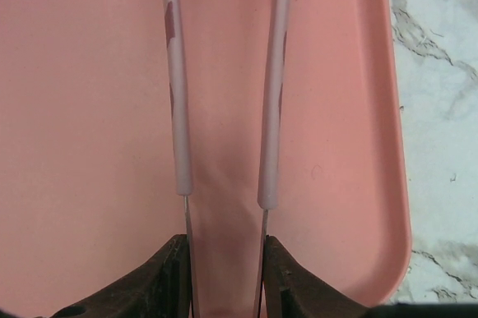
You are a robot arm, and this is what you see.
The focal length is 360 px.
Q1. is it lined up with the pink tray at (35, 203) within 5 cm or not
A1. No

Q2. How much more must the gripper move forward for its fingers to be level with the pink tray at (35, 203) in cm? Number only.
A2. 1.5

